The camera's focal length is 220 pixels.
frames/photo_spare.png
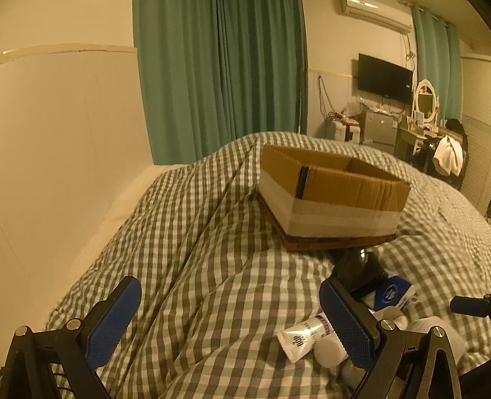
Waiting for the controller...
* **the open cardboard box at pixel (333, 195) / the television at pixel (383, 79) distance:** 96 inches.
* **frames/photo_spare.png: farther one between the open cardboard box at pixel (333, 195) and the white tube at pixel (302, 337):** The open cardboard box.
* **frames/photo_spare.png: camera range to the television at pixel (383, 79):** 68 inches.
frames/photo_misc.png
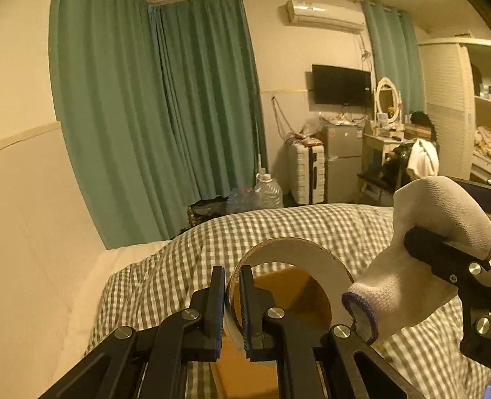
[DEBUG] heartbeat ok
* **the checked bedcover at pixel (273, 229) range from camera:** 19 inches.
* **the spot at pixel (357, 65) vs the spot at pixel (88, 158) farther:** The spot at pixel (357, 65).
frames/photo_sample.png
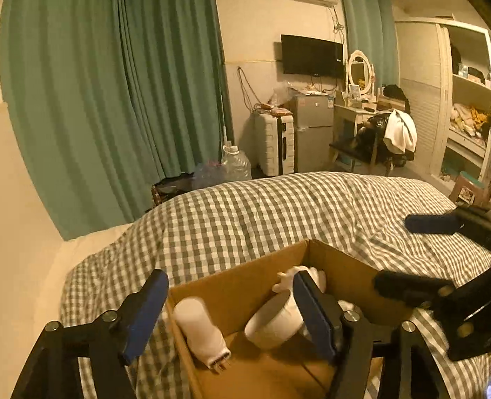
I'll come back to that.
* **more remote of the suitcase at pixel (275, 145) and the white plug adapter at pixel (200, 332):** The suitcase.
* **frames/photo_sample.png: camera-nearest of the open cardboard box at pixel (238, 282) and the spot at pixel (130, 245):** The open cardboard box at pixel (238, 282).
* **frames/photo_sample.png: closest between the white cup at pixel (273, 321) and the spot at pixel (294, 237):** The white cup at pixel (273, 321).
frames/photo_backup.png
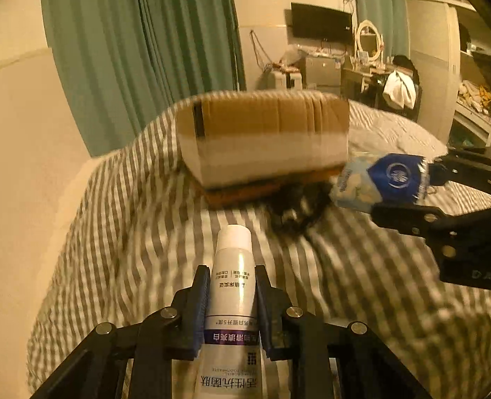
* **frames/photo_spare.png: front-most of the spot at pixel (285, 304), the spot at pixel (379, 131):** The spot at pixel (285, 304).
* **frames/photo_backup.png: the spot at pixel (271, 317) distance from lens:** 3 inches.
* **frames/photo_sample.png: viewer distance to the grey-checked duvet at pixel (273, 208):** 16 inches.
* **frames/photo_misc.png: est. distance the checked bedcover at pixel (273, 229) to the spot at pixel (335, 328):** 17 inches.
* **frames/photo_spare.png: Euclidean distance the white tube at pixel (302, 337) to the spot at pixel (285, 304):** 2 inches.
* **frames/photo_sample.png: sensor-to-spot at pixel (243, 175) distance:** 66 inches.
